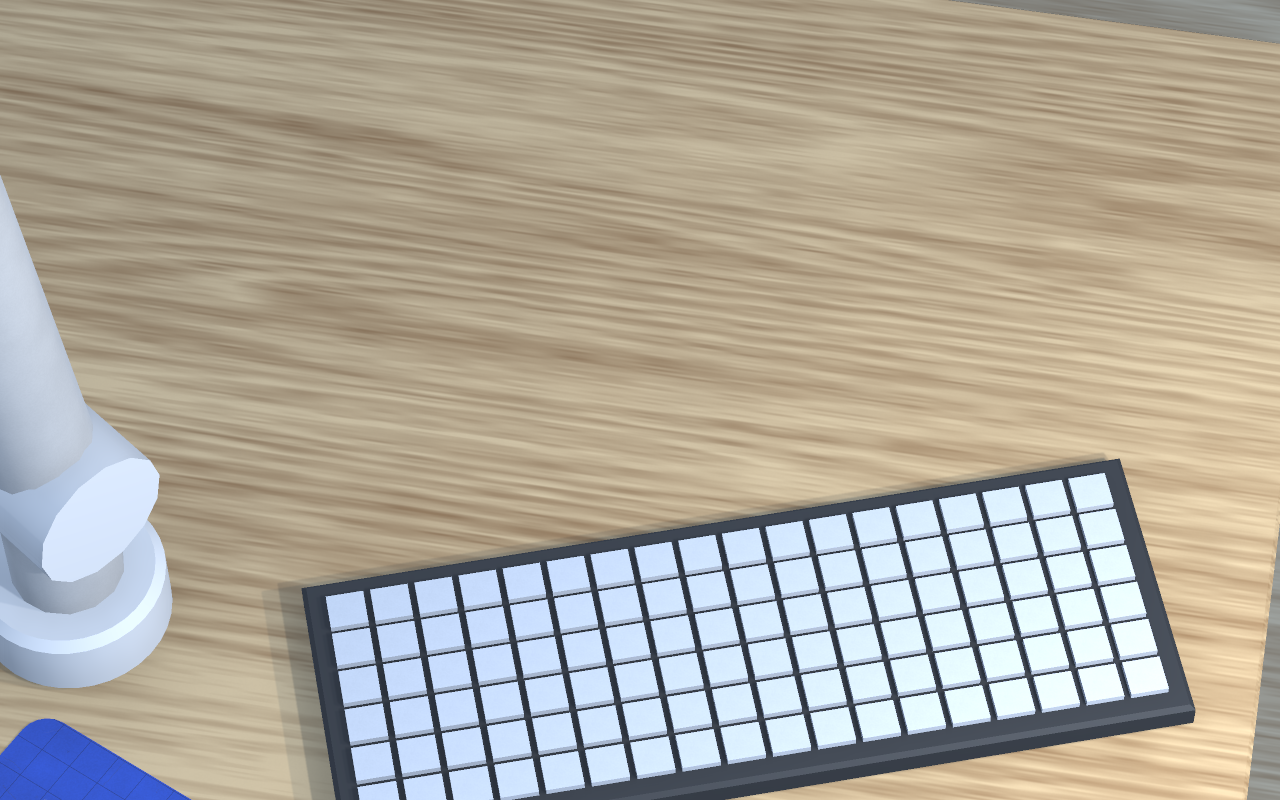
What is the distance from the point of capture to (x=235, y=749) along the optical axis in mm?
1812

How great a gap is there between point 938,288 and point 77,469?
42.7 cm

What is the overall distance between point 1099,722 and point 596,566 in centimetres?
22.3

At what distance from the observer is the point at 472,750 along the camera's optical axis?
1.790 m

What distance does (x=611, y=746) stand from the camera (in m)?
1.791

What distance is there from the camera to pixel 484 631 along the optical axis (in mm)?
1824

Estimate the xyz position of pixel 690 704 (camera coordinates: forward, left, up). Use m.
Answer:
(1.802, -0.021, -0.127)

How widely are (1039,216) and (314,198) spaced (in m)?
0.331

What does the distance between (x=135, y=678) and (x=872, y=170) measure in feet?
1.378

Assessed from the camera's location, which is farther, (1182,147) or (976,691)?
(1182,147)

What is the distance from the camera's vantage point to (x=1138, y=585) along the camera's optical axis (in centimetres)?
183.7

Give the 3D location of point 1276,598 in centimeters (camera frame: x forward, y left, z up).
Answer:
(279.4, -41.1, -12.8)

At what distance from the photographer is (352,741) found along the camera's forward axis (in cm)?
179.4

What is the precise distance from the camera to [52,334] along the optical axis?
167.5cm

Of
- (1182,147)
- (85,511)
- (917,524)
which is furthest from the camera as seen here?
(1182,147)

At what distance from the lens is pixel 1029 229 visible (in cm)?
196.7

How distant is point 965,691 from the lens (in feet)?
5.919

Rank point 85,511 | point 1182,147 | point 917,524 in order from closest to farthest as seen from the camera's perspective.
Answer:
point 85,511, point 917,524, point 1182,147

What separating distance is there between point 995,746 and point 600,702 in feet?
0.542

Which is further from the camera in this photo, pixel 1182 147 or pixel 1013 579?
pixel 1182 147

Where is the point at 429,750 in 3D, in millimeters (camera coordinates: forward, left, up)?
(1791, 87, -145)

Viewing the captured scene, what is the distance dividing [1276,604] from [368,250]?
1.004 meters

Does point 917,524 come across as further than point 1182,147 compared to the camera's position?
No
